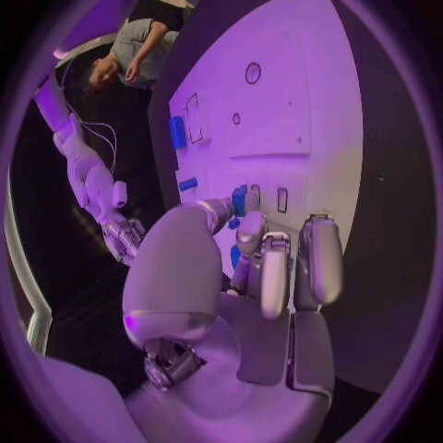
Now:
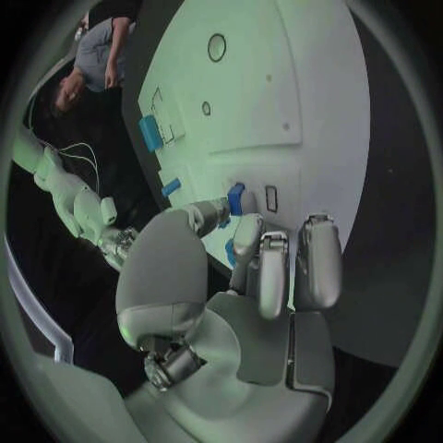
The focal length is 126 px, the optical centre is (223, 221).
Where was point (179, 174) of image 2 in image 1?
[197, 174]
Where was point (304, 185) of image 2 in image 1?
[309, 190]
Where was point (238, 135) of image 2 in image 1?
[259, 143]
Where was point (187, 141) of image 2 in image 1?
[212, 144]
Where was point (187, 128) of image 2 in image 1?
[215, 133]
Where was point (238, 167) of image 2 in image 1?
[255, 171]
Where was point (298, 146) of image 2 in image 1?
[307, 156]
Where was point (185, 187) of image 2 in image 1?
[201, 186]
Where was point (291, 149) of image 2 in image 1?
[300, 159]
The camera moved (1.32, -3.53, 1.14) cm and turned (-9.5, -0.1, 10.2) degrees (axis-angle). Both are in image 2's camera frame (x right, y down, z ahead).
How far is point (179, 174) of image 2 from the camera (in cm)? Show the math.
Same point in image 1: (197, 174)
Lens distortion: too large to triangulate
Depth ~ 22.6 cm
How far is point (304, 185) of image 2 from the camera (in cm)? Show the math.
Same point in image 1: (309, 190)
Lens distortion: too large to triangulate
Depth ~ 9.5 cm
